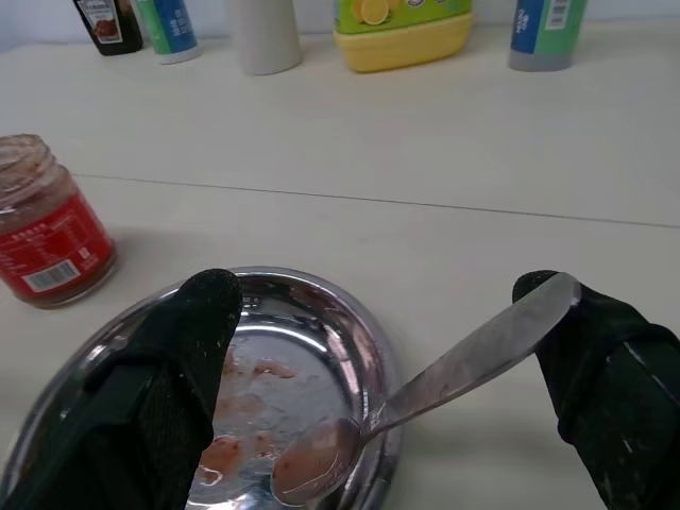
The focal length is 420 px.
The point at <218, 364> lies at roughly 8.6 cm from the camera.
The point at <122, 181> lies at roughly 34.7 cm from the camera.
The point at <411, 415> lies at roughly 10.2 cm from the camera.
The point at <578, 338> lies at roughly 7.4 cm from the camera.
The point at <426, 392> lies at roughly 9.1 cm from the camera.
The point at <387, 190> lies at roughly 28.7 cm from the camera.
